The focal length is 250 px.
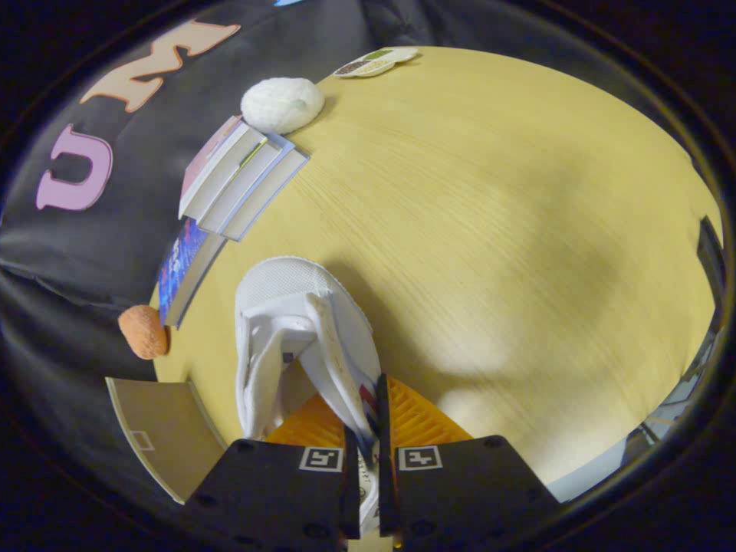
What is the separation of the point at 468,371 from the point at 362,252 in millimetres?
140

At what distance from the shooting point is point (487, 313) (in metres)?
0.156

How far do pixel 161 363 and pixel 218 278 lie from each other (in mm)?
417

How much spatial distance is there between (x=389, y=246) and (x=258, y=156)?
23.0 cm

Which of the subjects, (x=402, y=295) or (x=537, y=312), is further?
(x=402, y=295)

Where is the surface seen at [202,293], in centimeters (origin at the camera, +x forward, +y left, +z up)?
(35.9, 27.8, -3.0)

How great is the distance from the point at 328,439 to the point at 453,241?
16.8 cm

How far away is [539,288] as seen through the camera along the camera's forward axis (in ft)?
0.467

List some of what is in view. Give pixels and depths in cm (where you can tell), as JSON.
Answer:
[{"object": "orange ball", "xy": [142, 330]}, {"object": "white shoe", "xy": [302, 336]}, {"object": "pale wooden desk", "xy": [525, 229], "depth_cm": 15.6}]

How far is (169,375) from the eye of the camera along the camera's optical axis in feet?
1.341

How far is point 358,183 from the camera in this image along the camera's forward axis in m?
0.246

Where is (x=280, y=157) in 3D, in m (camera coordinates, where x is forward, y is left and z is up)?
(0.283, 0.114, 0.180)

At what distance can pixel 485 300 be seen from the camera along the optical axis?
0.159m

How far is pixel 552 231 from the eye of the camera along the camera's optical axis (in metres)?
0.145

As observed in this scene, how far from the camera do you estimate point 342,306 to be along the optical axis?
0.148 meters

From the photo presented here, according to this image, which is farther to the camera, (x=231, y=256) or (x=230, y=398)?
(x=231, y=256)

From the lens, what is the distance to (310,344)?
11.2 centimetres

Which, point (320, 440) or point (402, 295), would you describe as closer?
point (320, 440)
